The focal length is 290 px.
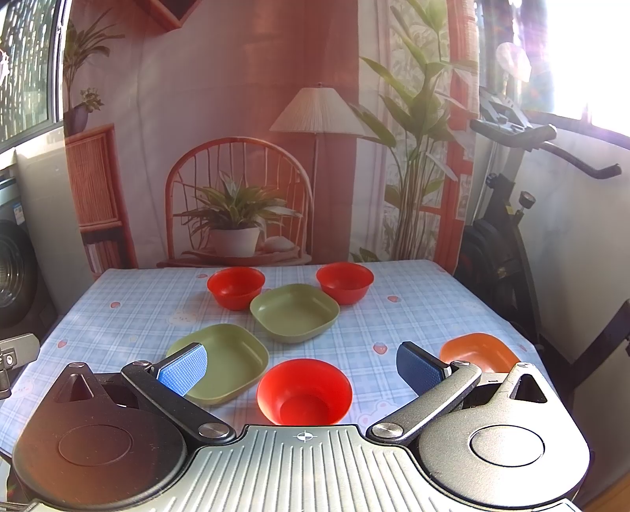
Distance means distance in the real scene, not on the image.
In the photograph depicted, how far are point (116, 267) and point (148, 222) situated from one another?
201mm

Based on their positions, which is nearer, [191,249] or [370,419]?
[370,419]

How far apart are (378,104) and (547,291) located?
0.92m

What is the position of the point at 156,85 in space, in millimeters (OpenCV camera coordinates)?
(-378, -493, 584)

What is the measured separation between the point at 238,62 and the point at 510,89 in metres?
0.98

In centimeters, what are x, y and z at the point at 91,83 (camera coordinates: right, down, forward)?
(-59.3, -53.8, 53.5)

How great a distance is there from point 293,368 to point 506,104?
1.06m

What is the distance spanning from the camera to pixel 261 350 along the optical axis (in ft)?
1.46

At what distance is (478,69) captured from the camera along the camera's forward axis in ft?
1.99

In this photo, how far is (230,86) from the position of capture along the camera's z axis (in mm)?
614

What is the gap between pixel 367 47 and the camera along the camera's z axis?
58.4 centimetres

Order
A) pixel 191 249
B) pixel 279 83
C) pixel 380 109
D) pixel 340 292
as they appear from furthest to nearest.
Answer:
pixel 191 249, pixel 380 109, pixel 279 83, pixel 340 292

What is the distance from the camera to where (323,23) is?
1.786 feet

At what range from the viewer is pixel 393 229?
0.85 m

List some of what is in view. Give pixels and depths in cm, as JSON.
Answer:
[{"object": "orange dish", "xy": [478, 351], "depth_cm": 44.7}, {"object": "green square plate", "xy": [225, 362], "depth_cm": 44.8}, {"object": "red bowl", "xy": [304, 390], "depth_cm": 39.2}]

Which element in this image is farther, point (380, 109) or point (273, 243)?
point (273, 243)

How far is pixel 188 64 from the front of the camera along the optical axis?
0.57m

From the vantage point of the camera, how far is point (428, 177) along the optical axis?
2.545 feet
